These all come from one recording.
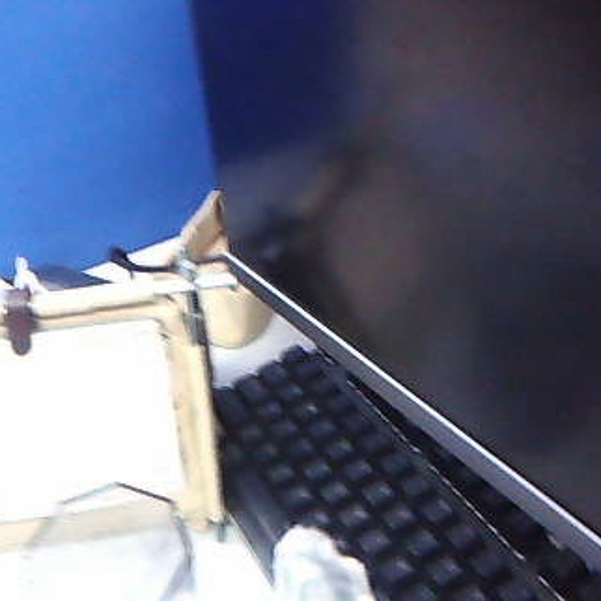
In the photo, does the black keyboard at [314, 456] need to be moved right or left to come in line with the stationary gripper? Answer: left
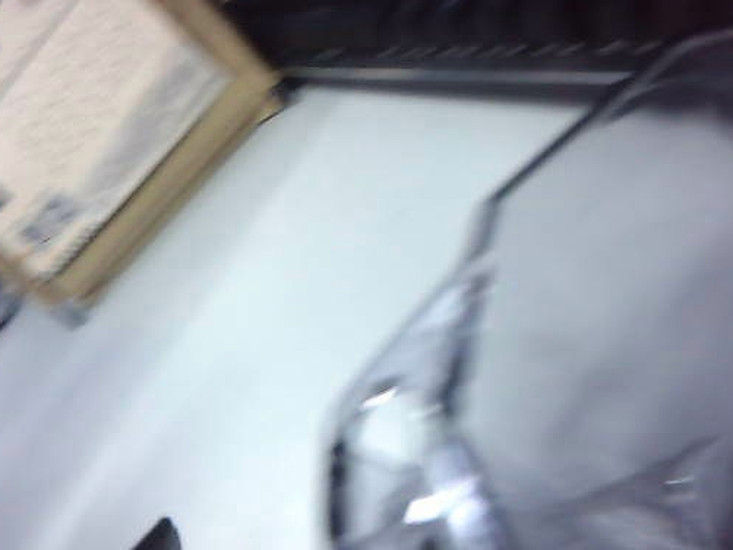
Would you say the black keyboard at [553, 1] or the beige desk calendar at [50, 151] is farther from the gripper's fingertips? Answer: beige desk calendar
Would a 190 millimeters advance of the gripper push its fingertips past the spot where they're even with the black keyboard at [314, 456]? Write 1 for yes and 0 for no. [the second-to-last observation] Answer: 0
